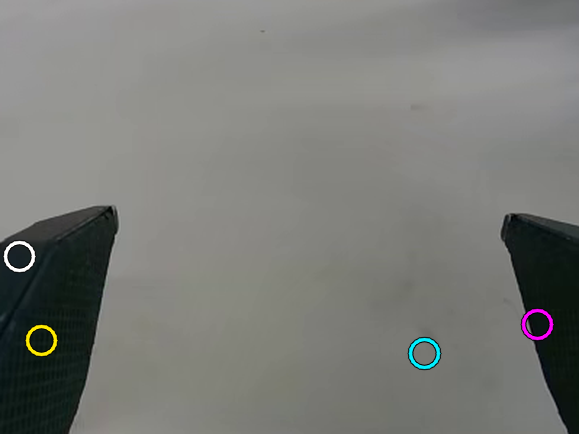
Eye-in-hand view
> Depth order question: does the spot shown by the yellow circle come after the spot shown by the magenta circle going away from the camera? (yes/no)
no
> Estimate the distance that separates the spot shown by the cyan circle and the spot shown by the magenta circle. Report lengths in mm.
48 mm
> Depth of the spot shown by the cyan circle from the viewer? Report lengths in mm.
137 mm
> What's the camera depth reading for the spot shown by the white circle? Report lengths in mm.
71 mm
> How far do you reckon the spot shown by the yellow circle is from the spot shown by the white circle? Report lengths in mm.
11 mm
